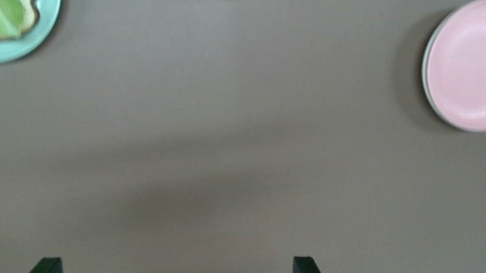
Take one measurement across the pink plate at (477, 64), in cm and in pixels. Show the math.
Real size ≈ 19.6 cm
Edge pixels: (471, 1), (471, 131)
Size in pixels = 131 − 1 = 130 px
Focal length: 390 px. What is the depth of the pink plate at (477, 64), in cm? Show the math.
Depth = focal length × real size / size in pixels = 390 × 19.6 / 130 = 58.8 cm
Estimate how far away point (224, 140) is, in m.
0.59
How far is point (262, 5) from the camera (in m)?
0.57
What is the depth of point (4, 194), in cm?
58.2
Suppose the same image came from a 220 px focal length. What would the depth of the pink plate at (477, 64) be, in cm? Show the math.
Depth = focal length × real size / size in pixels = 220 × 19.6 / 130 = 33.2 cm
